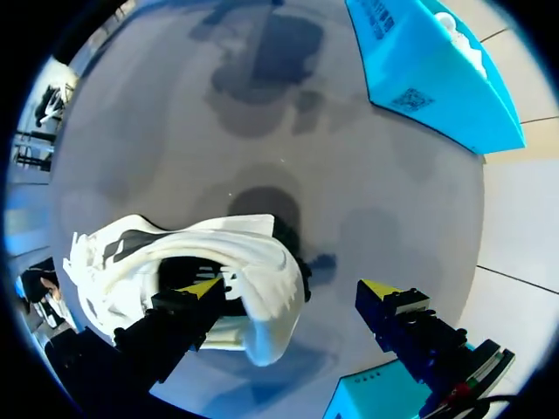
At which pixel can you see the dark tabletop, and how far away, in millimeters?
(350, 167), 184 millimeters

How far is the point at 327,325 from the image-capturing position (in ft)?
0.634

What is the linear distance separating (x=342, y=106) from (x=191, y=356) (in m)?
0.382

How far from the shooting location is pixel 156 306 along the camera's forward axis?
0.060m

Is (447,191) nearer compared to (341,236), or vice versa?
(341,236)

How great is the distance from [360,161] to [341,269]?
12.0 cm

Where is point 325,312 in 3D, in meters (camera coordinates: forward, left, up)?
(0.191, -0.039, -0.114)

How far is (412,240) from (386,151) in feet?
0.390

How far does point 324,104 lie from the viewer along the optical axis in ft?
0.578

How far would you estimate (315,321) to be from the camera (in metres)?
0.191

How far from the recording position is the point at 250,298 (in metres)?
0.070

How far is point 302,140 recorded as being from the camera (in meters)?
0.176

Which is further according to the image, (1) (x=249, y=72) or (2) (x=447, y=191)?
(2) (x=447, y=191)

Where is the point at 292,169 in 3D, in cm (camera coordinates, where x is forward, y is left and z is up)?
(17.6, -0.1, 4.4)

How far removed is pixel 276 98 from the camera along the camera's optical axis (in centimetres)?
16.9

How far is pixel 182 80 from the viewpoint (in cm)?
15.1

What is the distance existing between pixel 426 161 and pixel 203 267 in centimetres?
29.5
